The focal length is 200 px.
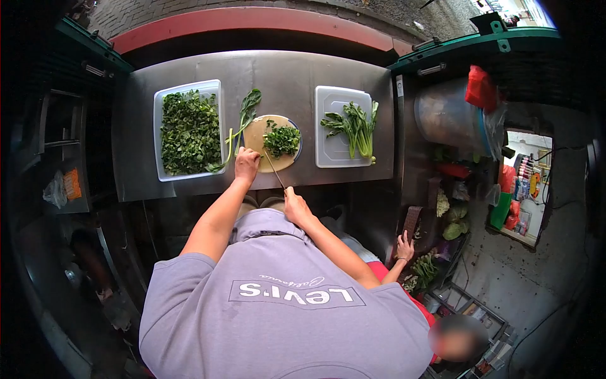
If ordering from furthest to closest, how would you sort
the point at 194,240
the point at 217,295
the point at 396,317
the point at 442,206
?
the point at 442,206
the point at 194,240
the point at 396,317
the point at 217,295

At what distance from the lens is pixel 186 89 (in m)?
0.589

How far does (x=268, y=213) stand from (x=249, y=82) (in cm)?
51.5

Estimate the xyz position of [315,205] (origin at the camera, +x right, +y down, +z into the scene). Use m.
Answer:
(0.090, 0.139, 1.642)

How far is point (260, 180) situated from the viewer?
780 mm

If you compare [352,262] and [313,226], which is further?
[313,226]

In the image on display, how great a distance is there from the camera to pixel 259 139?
28.47 inches

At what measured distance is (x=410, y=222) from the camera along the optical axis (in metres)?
0.886

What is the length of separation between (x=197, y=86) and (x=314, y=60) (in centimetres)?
49.5

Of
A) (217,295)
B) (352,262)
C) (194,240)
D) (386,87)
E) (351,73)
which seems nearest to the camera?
(217,295)

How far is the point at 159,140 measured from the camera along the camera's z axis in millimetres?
581

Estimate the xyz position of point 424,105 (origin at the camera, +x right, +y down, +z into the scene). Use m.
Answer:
(0.595, -0.413, 0.767)

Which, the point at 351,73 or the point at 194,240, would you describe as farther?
the point at 351,73

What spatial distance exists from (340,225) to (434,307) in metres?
1.162

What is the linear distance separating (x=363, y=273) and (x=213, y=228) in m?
0.386

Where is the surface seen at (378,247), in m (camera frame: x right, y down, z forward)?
(0.470, 0.372, 1.139)

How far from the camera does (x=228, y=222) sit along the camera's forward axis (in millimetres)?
458

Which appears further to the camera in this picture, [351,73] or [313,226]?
[351,73]

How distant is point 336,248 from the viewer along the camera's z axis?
52.0 cm

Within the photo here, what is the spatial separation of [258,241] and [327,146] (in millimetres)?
514

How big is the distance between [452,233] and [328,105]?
1.177 m

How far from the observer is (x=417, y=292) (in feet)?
3.940

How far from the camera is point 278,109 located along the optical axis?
732 mm
